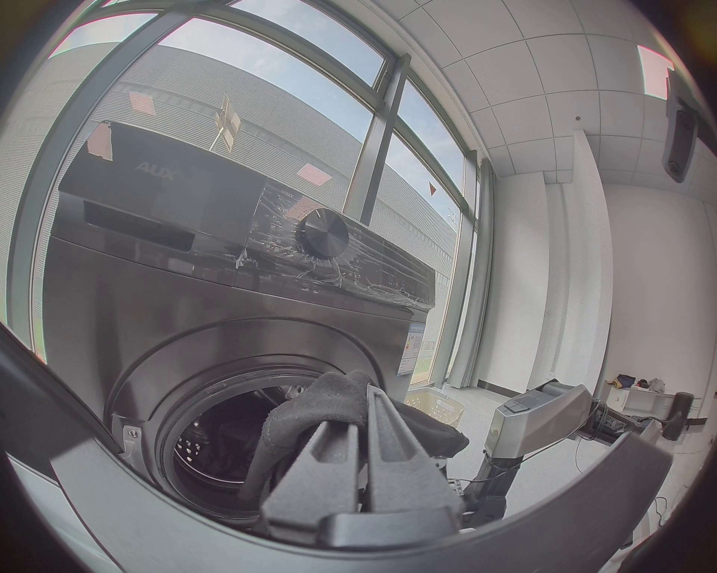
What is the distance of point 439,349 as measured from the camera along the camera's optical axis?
6.143 ft

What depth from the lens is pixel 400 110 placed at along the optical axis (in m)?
1.19

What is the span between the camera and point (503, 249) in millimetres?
2104

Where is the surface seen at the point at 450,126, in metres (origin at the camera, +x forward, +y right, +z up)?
(1.703, 1.061, 1.828)

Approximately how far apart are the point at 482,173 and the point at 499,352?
2.33 metres

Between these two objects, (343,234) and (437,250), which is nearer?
(343,234)

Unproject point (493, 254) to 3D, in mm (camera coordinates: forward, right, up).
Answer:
(2181, 1736, 395)

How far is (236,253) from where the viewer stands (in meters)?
0.17

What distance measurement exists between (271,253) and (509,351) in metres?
2.63

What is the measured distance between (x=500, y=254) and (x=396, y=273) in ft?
8.32

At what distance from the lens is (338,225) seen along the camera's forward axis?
0.755 feet

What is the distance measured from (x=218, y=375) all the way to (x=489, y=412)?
2.07 m

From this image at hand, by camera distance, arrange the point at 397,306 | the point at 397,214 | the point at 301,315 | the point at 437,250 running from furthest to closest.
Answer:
the point at 437,250 > the point at 397,214 > the point at 397,306 > the point at 301,315

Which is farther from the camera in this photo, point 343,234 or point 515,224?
point 515,224

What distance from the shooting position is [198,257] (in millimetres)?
144

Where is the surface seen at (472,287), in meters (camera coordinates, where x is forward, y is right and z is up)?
(2.026, 1.302, -0.031)

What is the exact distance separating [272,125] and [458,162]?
84.70 inches

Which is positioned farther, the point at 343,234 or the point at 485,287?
the point at 485,287

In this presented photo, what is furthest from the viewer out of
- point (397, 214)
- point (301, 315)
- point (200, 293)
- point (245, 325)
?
point (397, 214)

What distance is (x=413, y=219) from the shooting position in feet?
4.63

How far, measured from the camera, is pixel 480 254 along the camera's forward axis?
6.678 ft

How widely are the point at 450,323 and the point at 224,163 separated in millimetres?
2122

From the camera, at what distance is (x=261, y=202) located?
178mm
